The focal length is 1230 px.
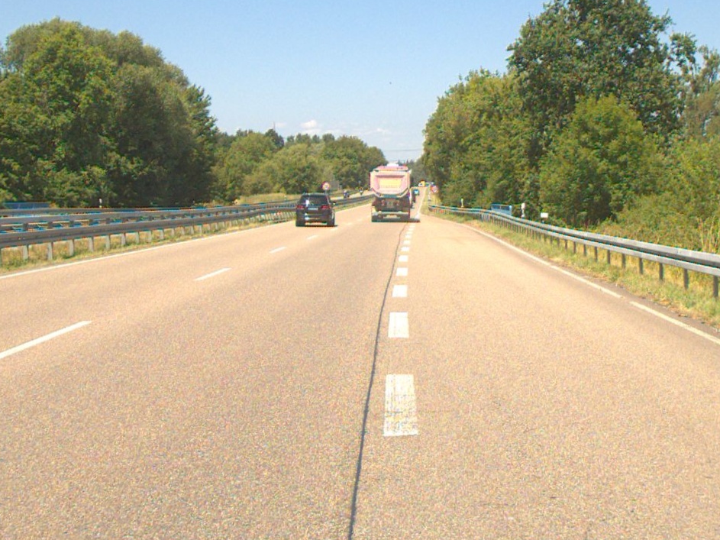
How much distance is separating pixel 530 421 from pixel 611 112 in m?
43.0

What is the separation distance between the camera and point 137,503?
6.41 m

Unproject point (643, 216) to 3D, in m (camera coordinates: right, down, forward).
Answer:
(9.09, -1.63, 39.30)

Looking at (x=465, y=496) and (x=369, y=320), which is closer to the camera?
(x=465, y=496)

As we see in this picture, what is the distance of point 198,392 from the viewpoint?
388 inches

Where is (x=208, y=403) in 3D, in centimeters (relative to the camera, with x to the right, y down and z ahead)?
(-115, 96, 941)

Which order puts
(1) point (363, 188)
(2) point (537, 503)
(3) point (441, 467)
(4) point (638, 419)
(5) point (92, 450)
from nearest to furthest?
(2) point (537, 503)
(3) point (441, 467)
(5) point (92, 450)
(4) point (638, 419)
(1) point (363, 188)

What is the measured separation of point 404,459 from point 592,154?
142 ft

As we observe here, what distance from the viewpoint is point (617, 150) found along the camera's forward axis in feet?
163

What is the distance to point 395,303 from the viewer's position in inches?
718

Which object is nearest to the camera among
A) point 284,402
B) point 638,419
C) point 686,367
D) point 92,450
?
point 92,450

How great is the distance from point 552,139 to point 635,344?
4674cm

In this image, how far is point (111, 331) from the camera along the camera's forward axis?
14264mm

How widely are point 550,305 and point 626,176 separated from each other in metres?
32.7

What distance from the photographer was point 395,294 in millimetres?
20065

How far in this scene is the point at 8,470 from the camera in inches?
277

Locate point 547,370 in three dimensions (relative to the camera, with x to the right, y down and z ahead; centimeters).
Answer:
(171, 87, 1131)

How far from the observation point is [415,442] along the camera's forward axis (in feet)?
25.7

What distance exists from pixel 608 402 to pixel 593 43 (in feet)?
161

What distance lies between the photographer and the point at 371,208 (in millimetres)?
78611

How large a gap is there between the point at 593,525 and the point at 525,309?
38.5 feet

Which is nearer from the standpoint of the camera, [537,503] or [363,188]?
[537,503]

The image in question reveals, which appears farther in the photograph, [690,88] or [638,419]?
[690,88]
